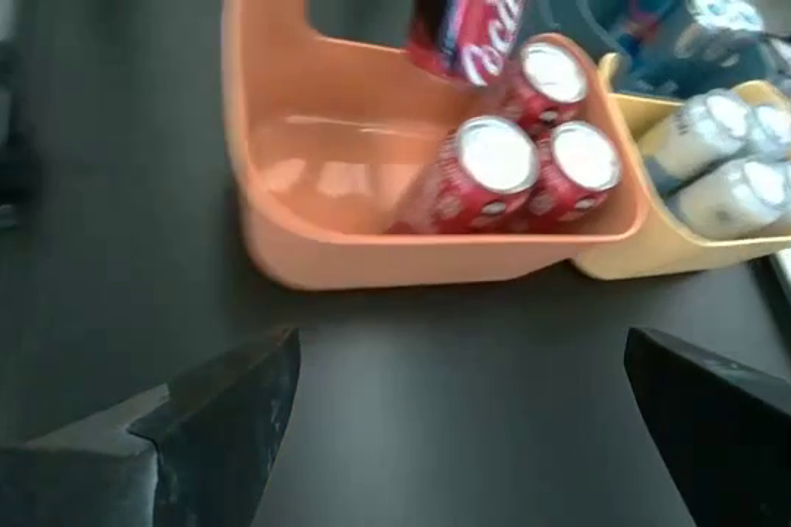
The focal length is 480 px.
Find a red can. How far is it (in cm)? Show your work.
Position in the image: (468, 192)
Edge pixels: (430, 164), (509, 217)
Size in pixels = √((509 - 430)² + (217 - 164)²) = 95 px
True size ≈ 6.0 cm
Distance = focal length × true size / size in pixels = 480 × 6.0 / 95 = 30.3 cm
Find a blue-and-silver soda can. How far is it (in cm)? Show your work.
Position in the image: (699, 136)
Edge pixels: (679, 109), (712, 164)
Size in pixels = √((712 - 679)² + (164 - 109)²) = 64 px
True size ≈ 6.0 cm
Distance = focal length × true size / size in pixels = 480 × 6.0 / 64 = 45.0 cm
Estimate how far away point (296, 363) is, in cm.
10.2
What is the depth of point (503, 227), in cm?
32.4
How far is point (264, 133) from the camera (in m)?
0.37
